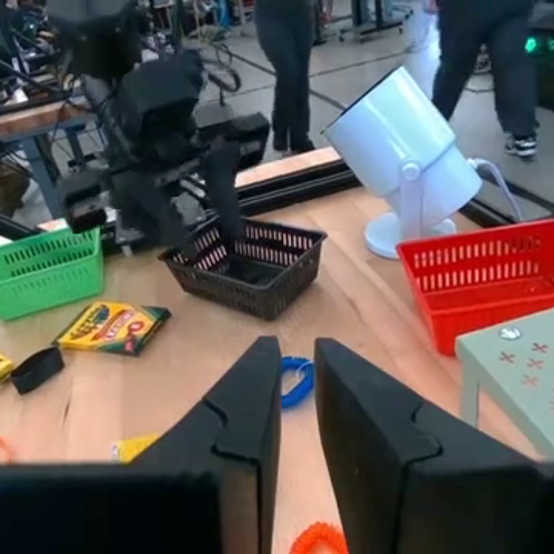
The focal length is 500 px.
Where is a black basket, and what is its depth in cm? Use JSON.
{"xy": [259, 293], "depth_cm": 47.3}
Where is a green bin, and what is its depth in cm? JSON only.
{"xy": [36, 274], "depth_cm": 57.2}
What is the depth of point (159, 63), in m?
0.360
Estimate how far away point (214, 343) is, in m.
0.490
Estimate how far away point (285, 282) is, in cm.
48.3
